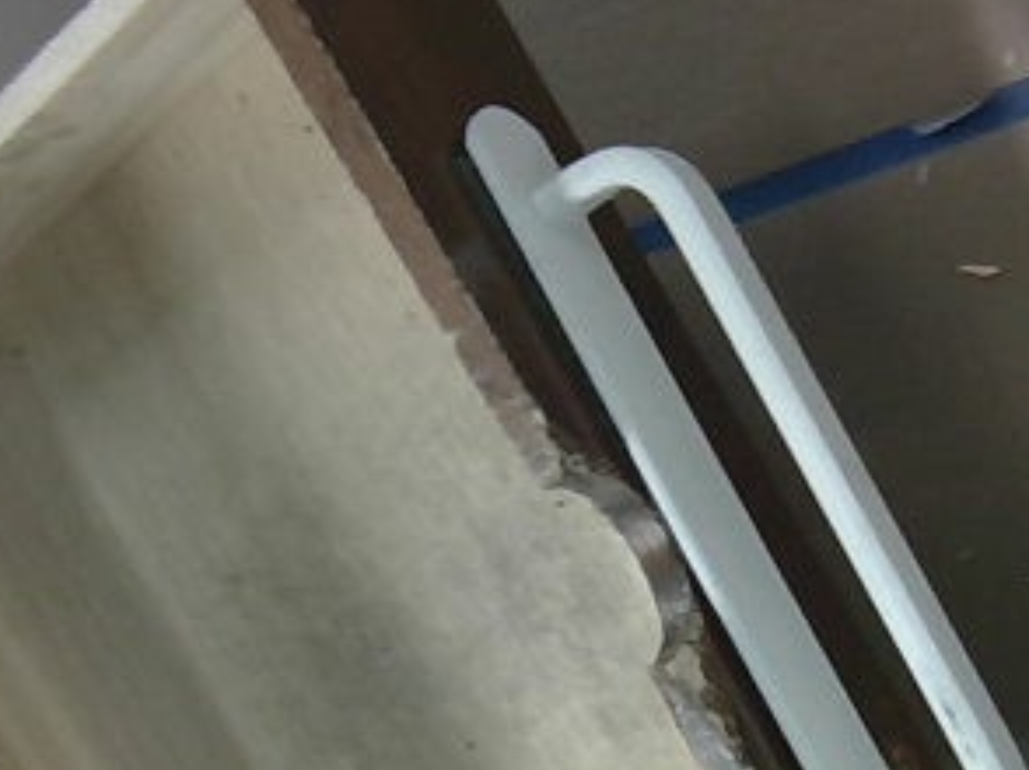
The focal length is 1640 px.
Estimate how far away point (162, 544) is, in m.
0.440
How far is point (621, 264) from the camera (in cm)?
35.7
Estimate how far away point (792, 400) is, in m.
0.314
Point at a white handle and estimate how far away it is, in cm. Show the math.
Location: (544, 204)
Edge pixels: (695, 568), (867, 474)
Size in the image = √((867 - 695)² + (568 - 474)²) = 196 px
Physical size ≈ 3.8 cm
Depth = focal length · physical size / size in the image = 1640 · 3.8 / 196 = 31.8 cm
